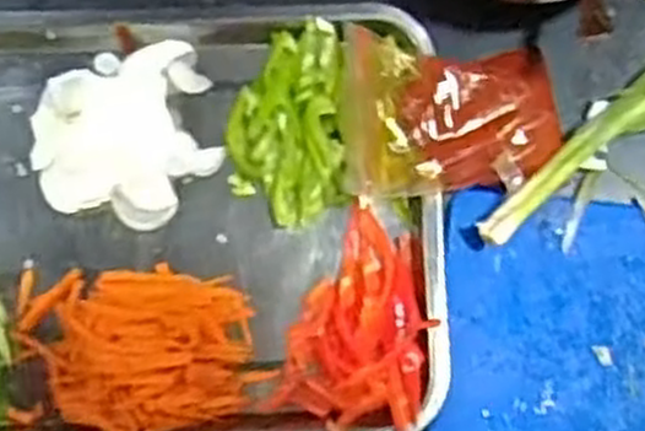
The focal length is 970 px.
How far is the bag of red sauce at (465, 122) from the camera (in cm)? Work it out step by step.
Edges: (339, 114), (559, 114)
Physical size ≈ 12.9 cm
Size in pixels = 559 - 339 = 220 px
Depth = focal length · physical size / size in pixels = 970 · 12.9 / 220 = 56.9 cm
